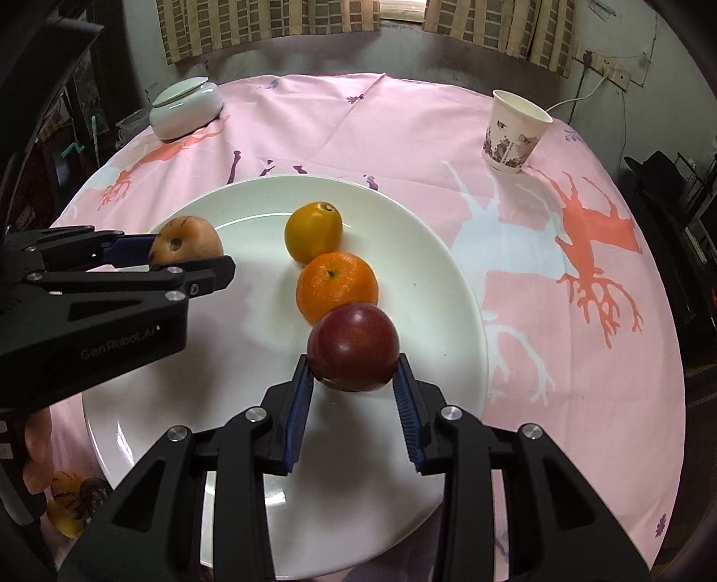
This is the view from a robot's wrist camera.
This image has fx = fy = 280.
> will need to grip the dark red plum at column 353, row 347, how wide is it
[A] 8.2 centimeters
[B] 3.8 centimeters
B
> Of the plate at column 426, row 278 and the mandarin at column 336, row 284, which has the smaller depth?
[A] the plate
[B] the mandarin
B
